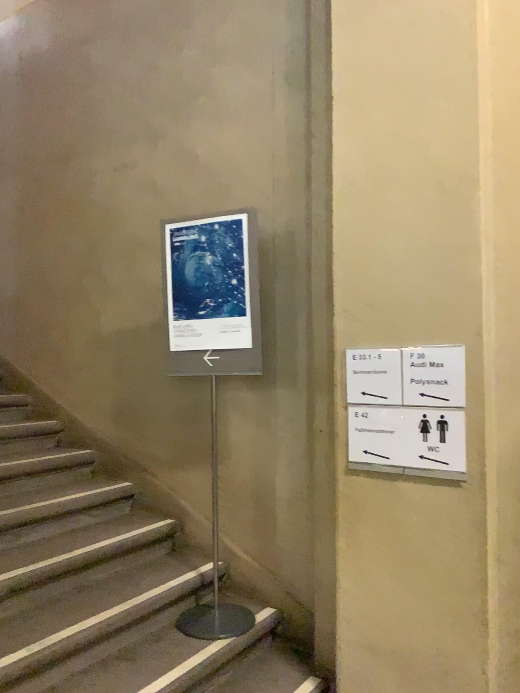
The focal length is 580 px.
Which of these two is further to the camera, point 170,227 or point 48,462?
point 48,462

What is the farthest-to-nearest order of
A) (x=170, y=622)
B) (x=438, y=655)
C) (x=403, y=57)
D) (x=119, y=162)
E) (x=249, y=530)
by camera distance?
(x=119, y=162) > (x=249, y=530) > (x=170, y=622) > (x=403, y=57) > (x=438, y=655)

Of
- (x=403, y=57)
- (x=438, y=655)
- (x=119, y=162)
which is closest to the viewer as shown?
(x=438, y=655)

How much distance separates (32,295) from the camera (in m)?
3.85

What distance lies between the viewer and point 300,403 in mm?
2676

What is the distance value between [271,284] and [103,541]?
1436mm

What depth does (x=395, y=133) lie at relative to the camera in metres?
2.11

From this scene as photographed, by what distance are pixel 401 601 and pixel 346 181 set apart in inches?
61.3

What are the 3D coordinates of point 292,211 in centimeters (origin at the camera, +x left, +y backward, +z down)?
(-15, -274, -64)

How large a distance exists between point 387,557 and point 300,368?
3.04 feet

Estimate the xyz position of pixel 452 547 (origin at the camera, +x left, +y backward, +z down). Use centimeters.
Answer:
(-65, -196, 69)

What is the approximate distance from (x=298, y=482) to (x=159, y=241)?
5.00ft

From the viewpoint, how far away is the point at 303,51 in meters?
2.72

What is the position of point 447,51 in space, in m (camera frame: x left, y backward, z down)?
(-0.65, -2.03, -1.03)

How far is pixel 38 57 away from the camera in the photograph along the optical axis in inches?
152

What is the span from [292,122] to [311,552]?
79.0 inches

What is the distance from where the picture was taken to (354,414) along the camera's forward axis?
7.07 feet

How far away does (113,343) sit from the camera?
11.2 ft

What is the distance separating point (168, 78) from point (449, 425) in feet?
8.04

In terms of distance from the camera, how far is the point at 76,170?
3.63 metres

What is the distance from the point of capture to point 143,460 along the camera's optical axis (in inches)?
127

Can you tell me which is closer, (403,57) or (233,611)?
(403,57)

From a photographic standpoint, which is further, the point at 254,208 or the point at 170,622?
the point at 254,208
